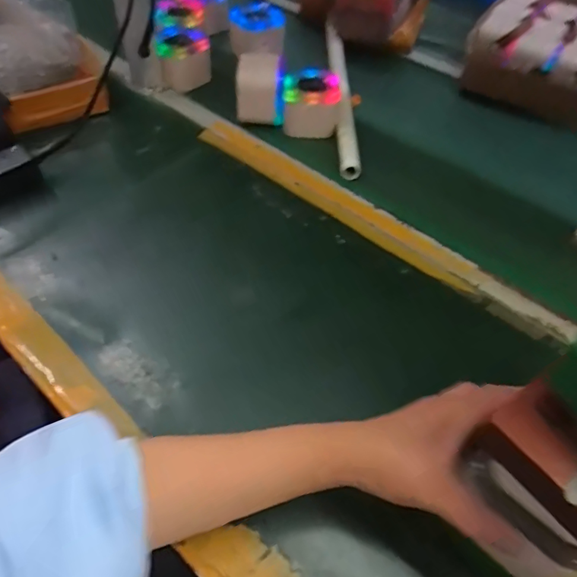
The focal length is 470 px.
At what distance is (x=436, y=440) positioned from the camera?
31.8 cm

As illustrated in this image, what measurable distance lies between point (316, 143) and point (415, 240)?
25.3cm

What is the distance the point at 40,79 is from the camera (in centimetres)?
71.4

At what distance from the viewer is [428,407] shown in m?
0.329

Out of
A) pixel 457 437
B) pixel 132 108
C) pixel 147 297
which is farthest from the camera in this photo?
pixel 132 108

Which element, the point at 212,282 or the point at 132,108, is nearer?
the point at 212,282

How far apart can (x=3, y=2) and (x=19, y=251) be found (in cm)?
39.0

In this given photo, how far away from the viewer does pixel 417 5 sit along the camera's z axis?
1002mm

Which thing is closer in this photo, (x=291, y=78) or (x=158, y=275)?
(x=158, y=275)

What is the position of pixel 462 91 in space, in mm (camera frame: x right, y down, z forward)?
(325, -367, 870)

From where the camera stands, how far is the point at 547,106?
0.800 meters

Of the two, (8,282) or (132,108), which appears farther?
(132,108)

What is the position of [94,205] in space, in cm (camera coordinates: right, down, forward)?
(-25.9, -11.1, 62.3)

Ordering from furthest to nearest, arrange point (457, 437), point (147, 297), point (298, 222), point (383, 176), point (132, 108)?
point (132, 108)
point (383, 176)
point (298, 222)
point (147, 297)
point (457, 437)

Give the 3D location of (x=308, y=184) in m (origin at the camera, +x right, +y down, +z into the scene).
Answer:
(0.028, -0.144, 0.645)

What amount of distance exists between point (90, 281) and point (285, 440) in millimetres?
325

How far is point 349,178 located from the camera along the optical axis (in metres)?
0.684

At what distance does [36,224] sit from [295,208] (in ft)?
1.110

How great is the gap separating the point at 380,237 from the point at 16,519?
1.502 ft

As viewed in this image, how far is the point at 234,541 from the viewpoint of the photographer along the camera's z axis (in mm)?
374

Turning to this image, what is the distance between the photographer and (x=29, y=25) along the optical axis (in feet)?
2.275

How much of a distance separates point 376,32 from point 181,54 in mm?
379

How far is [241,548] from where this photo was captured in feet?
1.215
